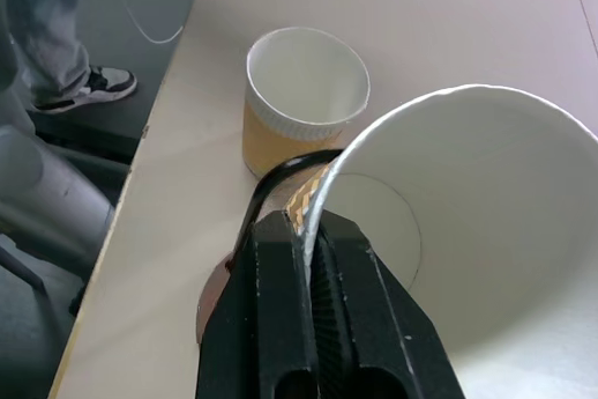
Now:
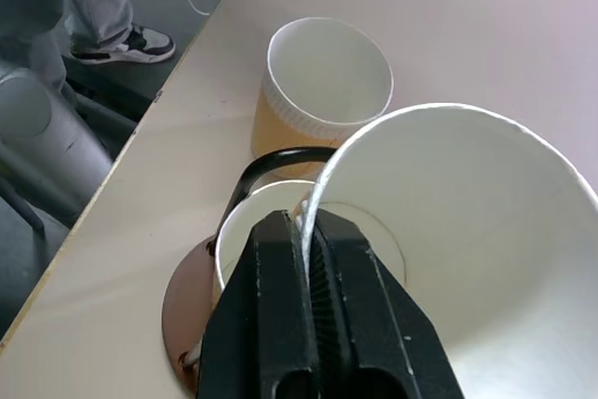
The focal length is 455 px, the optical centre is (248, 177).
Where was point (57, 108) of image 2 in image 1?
[47, 157]
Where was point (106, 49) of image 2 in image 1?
[69, 95]
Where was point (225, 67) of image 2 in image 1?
[204, 85]
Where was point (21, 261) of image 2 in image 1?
[27, 322]
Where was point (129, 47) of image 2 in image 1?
[92, 89]
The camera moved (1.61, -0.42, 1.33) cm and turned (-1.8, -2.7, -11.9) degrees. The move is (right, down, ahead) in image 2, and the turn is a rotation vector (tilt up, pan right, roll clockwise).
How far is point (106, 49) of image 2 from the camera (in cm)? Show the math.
Same point in image 1: (69, 95)
Lens distortion: small
Without the rotation = (69, 95) rotated by (1.8, 2.7, 11.9) degrees = (114, 49)
Shift in x = 114 - 106 = 8 px, too small to triangulate
Estimated depth ≈ 120.0 cm
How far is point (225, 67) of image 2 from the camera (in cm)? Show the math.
Same point in image 1: (204, 85)
Lens distortion: small
Without the rotation = (204, 85) rotated by (1.8, 2.7, 11.9) degrees = (247, 65)
Shift in x = 247 - 225 = 22 px
Pixels from centre = 247 - 248 = -1 px
Depth = (focal length × move right - pixels from centre × move ahead) / shift = (455 × 1.61 - (-1) × 1.33) / 22 = (732.55 - (-1.33)) / 22 = 733.88 / 22 = 33.4 cm
